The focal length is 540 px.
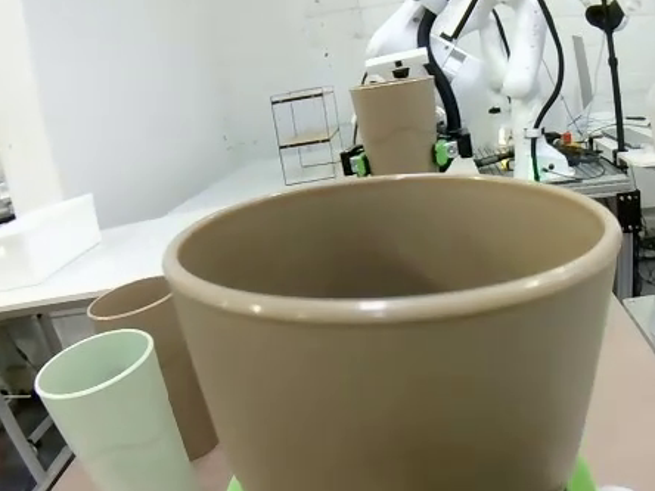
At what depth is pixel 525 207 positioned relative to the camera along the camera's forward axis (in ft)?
0.359

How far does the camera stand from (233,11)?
11.015ft

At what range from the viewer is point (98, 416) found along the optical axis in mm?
296

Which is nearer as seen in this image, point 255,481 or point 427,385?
point 427,385

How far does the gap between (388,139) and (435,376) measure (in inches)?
18.23

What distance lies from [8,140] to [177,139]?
44.52 inches

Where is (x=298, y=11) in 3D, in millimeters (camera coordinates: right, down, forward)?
(-205, -1568, 3344)

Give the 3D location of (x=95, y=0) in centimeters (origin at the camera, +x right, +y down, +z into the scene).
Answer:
(-102.6, -108.9, 203.7)

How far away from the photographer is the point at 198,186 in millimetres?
3018

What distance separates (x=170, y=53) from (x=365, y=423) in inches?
120.69

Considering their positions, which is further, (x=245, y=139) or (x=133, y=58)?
(x=245, y=139)

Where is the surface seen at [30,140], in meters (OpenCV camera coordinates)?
(-1.095, -0.402, 1.742)

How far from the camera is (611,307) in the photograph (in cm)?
57.8

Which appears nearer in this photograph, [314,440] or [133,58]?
[314,440]

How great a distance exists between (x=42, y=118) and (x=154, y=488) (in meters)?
1.760

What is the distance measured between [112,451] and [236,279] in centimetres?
26.0

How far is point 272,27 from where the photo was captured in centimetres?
338.8

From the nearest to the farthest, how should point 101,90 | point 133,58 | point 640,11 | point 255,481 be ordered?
point 255,481 < point 101,90 < point 133,58 < point 640,11

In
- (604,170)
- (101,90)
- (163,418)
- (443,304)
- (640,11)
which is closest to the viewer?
(443,304)

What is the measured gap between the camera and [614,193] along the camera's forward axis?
1743 mm

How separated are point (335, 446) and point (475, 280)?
0.219 feet

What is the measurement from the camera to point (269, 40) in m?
3.415

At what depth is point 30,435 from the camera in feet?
7.202
